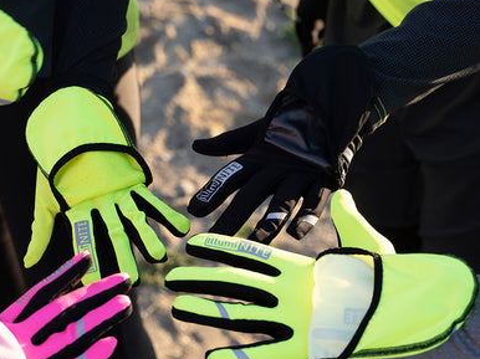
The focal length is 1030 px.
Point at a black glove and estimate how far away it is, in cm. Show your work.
Pixel: (294, 145)
Edges: (219, 232), (368, 63)
Size in pixels = sqrt((368 - 219)**2 + (232 - 63)**2) = 225 px
True size ~ 22.1 cm
Distance from the camera = focal length * true size / size in pixels = 1030 * 22.1 / 225 = 101.2 cm
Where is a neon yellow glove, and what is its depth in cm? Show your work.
Pixel: (95, 184)
Edges: (52, 95), (134, 281)
Size in pixels = sqrt((134 - 52)**2 + (281 - 95)**2) = 203 px
True size ~ 20.9 cm
Distance from the camera = focal length * true size / size in pixels = 1030 * 20.9 / 203 = 106.0 cm
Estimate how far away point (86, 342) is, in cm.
101.1
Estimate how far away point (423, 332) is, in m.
0.935
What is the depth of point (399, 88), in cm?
100.4
